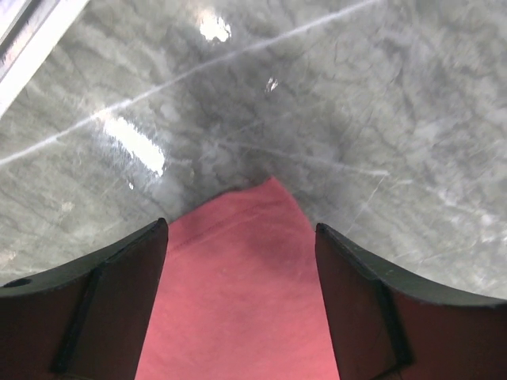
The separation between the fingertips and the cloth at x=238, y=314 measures 78 mm.
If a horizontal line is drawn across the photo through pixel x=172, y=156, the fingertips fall below it.
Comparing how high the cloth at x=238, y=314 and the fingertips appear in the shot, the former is lower.
